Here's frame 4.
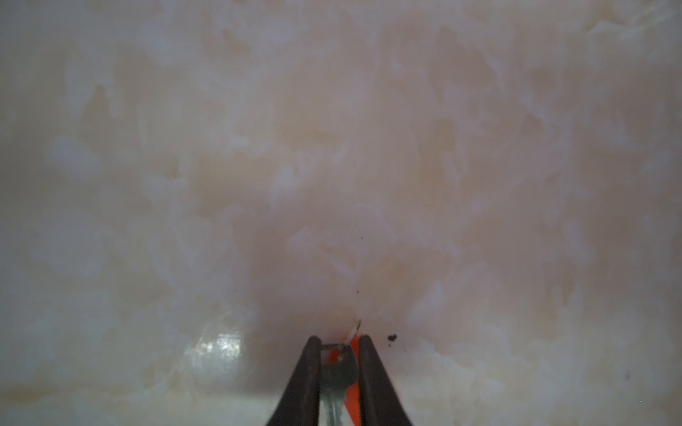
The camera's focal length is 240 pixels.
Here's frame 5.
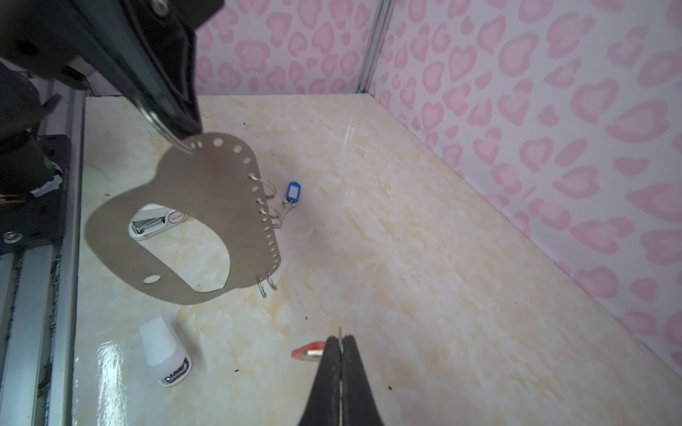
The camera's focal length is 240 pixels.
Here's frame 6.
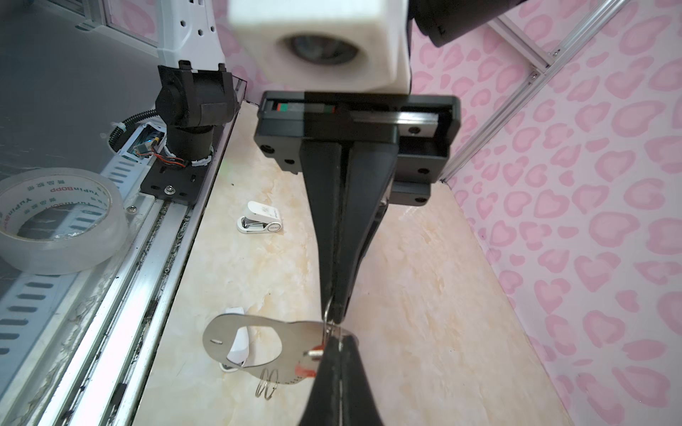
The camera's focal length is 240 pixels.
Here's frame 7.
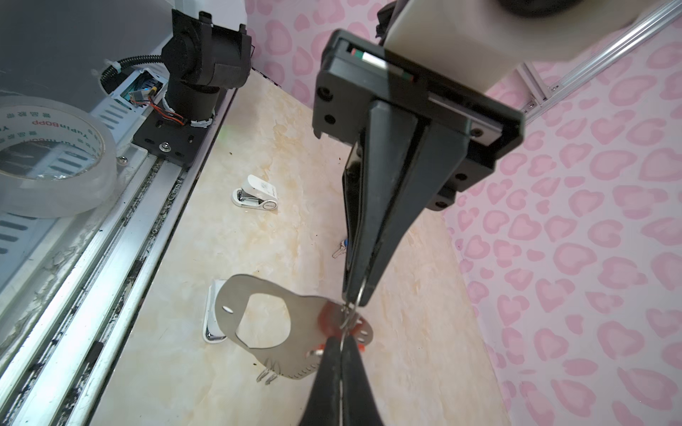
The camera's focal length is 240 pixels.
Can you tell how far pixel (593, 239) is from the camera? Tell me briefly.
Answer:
The camera sees pixel (593, 239) at a depth of 21.1 in.
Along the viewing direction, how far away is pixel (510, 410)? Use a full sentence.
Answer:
In this image, the depth of pixel (510, 410) is roughly 21.4 in.
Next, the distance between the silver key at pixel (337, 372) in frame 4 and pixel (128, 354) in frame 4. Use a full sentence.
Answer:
The straight-line distance between the silver key at pixel (337, 372) in frame 4 and pixel (128, 354) in frame 4 is 3.4 in.
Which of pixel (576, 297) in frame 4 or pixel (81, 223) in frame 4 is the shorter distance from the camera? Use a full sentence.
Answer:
From the camera's viewpoint, the closer of pixel (576, 297) in frame 4 and pixel (81, 223) in frame 4 is pixel (81, 223) in frame 4.
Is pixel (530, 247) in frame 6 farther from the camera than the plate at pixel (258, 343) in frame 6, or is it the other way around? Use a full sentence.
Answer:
When pixel (530, 247) in frame 6 and the plate at pixel (258, 343) in frame 6 are compared by camera distance, the farther is pixel (530, 247) in frame 6.
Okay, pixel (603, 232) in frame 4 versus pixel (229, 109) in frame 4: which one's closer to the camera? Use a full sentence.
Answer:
For pixel (603, 232) in frame 4 versus pixel (229, 109) in frame 4, closer to the camera is pixel (229, 109) in frame 4.
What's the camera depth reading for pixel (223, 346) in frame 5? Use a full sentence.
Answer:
The z-distance from the camera to pixel (223, 346) in frame 5 is 10.2 in.
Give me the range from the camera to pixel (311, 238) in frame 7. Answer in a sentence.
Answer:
The distance between the camera and pixel (311, 238) in frame 7 comes out to 16.5 in.
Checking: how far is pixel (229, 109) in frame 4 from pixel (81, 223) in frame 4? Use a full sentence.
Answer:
The segment joining pixel (229, 109) in frame 4 and pixel (81, 223) in frame 4 has a length of 2.7 in.
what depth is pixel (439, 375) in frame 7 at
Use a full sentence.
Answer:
Seen from the camera, pixel (439, 375) in frame 7 lies at a depth of 17.7 in.
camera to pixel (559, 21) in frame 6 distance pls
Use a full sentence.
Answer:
The image puts pixel (559, 21) in frame 6 at a depth of 23.6 in.
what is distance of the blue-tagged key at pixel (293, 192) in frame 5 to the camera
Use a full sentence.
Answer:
Seen from the camera, the blue-tagged key at pixel (293, 192) in frame 5 lies at a depth of 16.6 in.
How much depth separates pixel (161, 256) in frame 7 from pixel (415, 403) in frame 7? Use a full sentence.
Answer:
Along the optical axis, pixel (415, 403) in frame 7 lies beyond pixel (161, 256) in frame 7 by 4.4 in.
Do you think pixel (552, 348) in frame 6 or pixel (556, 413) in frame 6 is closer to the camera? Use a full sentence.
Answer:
Looking at pixel (552, 348) in frame 6 and pixel (556, 413) in frame 6, the camera sits closer to pixel (556, 413) in frame 6.
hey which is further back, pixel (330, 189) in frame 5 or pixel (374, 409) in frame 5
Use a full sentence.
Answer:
Out of pixel (330, 189) in frame 5 and pixel (374, 409) in frame 5, the one further from the camera is pixel (330, 189) in frame 5.
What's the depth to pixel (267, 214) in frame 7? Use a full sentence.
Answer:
Pixel (267, 214) in frame 7 has a depth from the camera of 15.2 in.
